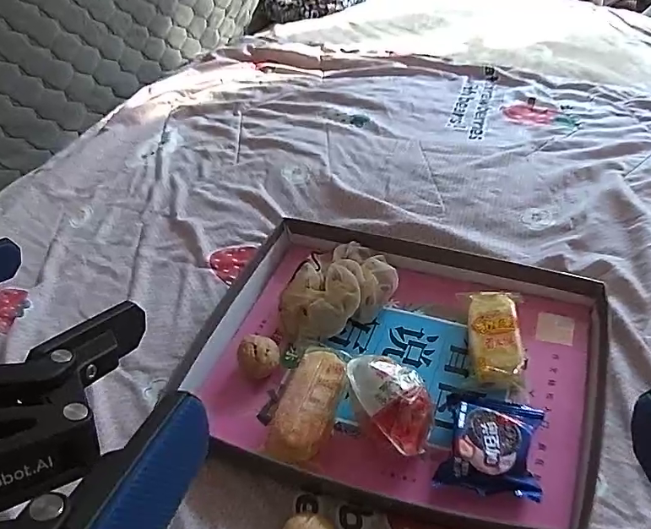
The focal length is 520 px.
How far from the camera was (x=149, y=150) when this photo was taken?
667 millimetres

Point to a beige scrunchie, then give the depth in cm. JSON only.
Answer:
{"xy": [336, 292], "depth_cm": 41.5}

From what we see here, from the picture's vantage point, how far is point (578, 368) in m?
0.371

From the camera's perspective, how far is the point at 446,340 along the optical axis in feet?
1.349

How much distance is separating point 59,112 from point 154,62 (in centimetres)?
24.8

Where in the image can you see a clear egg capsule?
[395, 402]

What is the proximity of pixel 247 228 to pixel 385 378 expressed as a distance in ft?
0.870

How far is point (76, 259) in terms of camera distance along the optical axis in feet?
1.714

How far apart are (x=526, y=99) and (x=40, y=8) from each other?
79.0 cm

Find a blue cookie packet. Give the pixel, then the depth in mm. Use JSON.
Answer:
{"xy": [490, 444], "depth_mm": 311}

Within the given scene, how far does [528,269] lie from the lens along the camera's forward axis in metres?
0.424

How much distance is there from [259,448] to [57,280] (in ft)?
0.972

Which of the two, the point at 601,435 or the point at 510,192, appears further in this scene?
the point at 510,192

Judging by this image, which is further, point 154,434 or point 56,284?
point 56,284

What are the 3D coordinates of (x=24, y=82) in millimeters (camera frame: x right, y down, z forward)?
(-485, -269, 678)

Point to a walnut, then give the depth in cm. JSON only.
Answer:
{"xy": [256, 356], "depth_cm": 38.8}

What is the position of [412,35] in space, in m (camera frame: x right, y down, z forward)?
(0.170, -0.482, 1.007)

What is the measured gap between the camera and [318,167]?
59.7 centimetres

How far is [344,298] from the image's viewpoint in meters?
0.409

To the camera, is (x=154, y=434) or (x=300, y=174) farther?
(x=300, y=174)

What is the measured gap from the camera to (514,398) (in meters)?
0.362

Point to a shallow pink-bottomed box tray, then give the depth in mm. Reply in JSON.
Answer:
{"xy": [583, 373], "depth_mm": 366}
